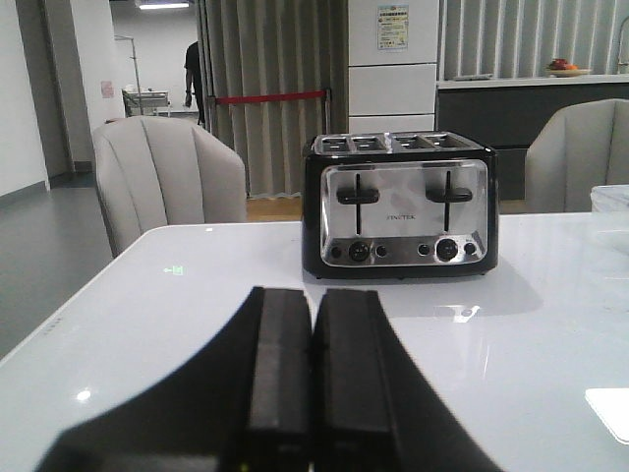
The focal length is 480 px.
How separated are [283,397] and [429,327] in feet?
1.582

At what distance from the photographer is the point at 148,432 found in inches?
2.49

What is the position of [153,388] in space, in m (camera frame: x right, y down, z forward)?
(-0.025, 0.026, 0.074)

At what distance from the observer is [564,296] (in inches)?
23.60

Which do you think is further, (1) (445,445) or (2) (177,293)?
(2) (177,293)

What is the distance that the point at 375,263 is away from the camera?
635 millimetres

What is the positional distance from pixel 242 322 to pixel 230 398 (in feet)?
0.084

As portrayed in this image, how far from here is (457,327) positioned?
20.92 inches

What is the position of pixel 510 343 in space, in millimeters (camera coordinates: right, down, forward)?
(200, 133, 497)

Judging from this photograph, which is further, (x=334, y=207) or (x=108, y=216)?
(x=108, y=216)

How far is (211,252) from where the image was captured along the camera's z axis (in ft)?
2.601

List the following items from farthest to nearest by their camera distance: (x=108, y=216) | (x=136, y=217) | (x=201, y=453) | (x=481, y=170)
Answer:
(x=136, y=217), (x=108, y=216), (x=481, y=170), (x=201, y=453)

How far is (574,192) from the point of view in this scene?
67.53 inches

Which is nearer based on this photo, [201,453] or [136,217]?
[201,453]

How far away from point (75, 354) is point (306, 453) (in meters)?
0.511

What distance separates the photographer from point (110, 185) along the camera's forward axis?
1360 mm

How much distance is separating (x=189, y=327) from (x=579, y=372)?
40.0 cm

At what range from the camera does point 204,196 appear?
162.5 centimetres

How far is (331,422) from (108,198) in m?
1.401

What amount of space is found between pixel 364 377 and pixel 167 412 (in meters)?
0.033

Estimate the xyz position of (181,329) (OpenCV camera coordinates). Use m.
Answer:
(-0.151, 0.130, 0.546)

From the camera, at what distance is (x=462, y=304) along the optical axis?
0.586 m

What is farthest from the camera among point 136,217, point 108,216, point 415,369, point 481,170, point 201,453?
point 136,217
